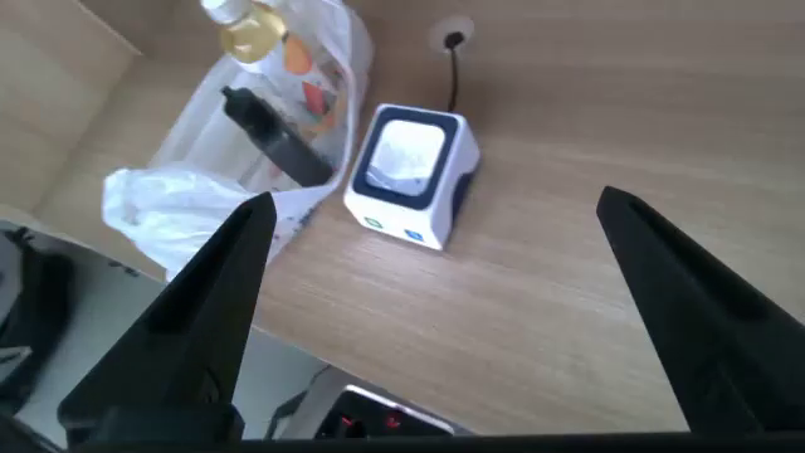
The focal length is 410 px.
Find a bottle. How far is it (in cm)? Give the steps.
Location: (278, 52)
Endpoints: (257, 72), (307, 29)
Size in the image = sqrt((307 - 257)^2 + (72 - 29)^2) = 66 px
Physical size ≈ 7.3 cm
Distance = focal length * physical size / size in the image = 410 * 7.3 / 66 = 45.3 cm
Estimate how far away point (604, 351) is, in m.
0.308
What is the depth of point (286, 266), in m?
0.424
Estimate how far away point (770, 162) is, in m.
0.326
